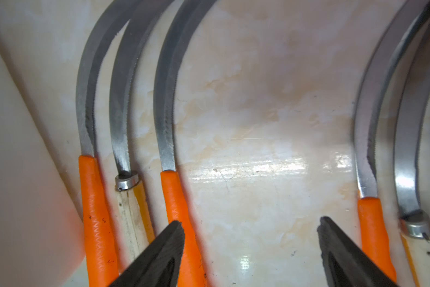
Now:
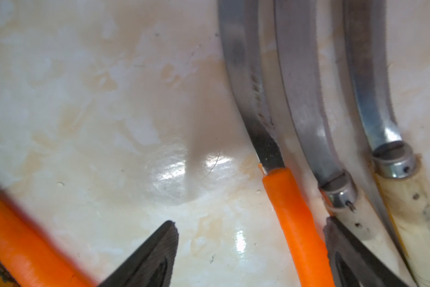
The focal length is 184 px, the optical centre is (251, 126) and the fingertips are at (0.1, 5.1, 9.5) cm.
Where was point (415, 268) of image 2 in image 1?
out of view
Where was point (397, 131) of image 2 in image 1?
out of view
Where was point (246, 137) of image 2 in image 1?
[353, 169]
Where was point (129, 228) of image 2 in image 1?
[243, 212]
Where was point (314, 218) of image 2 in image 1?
[389, 240]
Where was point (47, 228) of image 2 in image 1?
[191, 197]
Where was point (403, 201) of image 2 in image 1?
out of view
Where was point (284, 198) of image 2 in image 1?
[373, 219]
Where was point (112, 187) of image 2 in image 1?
[246, 181]
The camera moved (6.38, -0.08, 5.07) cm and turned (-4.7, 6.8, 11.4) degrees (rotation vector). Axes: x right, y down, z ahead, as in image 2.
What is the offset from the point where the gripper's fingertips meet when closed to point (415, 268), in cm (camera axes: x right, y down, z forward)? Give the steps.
Same point in image 1: out of view, so can't triangulate
Depth by eye ≈ 10.8 cm
Right of the camera ≈ 9.7 cm
Down from the camera ≈ 7.8 cm
From the fingertips = (right, down, depth) - fingertips = (9.7, 7.8, 10.8) - (0.1, 5.1, 9.5) = (9.6, 2.7, 1.3) cm
Between the fingers? no
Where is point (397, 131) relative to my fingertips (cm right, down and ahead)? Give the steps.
Same point in image 1: out of view, so can't triangulate
Depth by eye ≈ 8.8 cm
Right of the camera = (x - centre x) × depth / focal length = (397 - 251) × 8.8 / 184 = 7.0 cm
Down from the camera = (y - centre y) × depth / focal length = (131 - 126) × 8.8 / 184 = 0.2 cm
From the fingertips = (right, down, depth) - fingertips = (7.0, 0.2, 8.8) - (0.1, 5.1, 9.5) = (6.9, -4.9, -0.7) cm
Between the fingers? no
